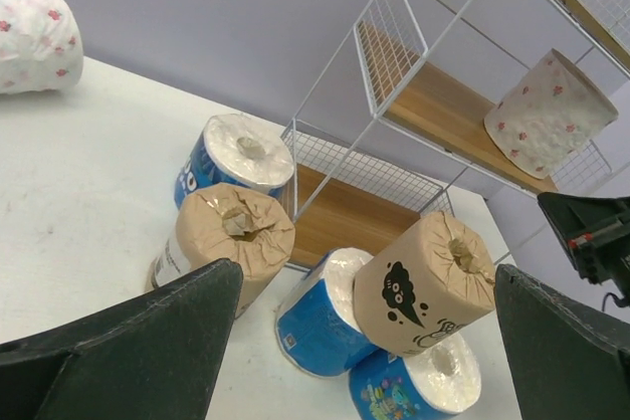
If you stood where the camera is, facing the same way, which way, left or right, would you turn your head to look straight at the printed brown roll located at (x=425, y=283)? right
If a person described the blue roll located at (x=325, y=344) as being to the left of the printed brown roll located at (x=425, y=283) here, did they get it right? yes
